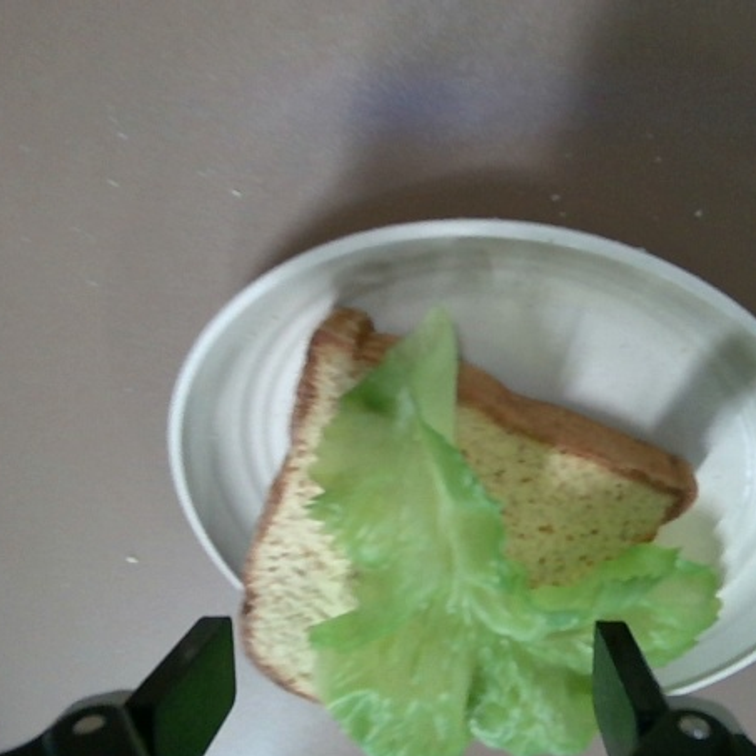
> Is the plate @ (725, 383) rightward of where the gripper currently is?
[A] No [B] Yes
B
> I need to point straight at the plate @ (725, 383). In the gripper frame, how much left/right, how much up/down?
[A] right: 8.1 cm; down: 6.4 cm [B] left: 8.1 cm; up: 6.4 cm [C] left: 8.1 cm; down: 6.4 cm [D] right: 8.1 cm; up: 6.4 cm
D
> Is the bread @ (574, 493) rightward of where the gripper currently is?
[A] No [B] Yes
B
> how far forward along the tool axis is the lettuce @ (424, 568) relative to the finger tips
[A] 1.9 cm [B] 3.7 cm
A
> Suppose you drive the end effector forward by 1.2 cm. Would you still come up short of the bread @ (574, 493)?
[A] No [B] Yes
B
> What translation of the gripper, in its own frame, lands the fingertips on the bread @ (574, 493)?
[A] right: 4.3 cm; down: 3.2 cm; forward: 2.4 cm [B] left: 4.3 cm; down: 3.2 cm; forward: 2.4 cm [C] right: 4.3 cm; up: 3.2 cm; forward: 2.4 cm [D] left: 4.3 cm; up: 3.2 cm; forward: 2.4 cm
C
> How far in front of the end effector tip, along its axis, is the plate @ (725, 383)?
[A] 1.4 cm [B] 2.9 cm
A
